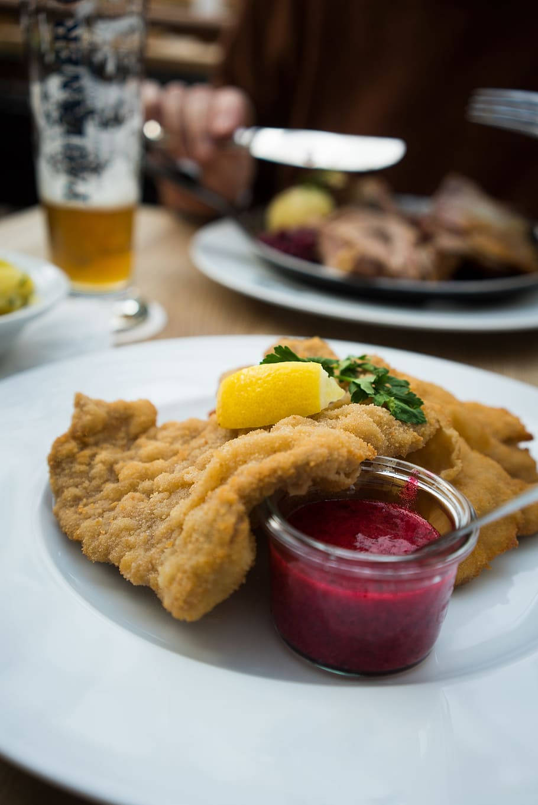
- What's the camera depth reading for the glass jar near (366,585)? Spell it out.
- forty centimetres
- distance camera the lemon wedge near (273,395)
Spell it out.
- forty-five centimetres
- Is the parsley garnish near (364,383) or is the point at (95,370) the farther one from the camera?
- the point at (95,370)
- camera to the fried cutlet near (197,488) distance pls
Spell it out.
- forty-three centimetres
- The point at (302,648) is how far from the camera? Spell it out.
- forty-two centimetres
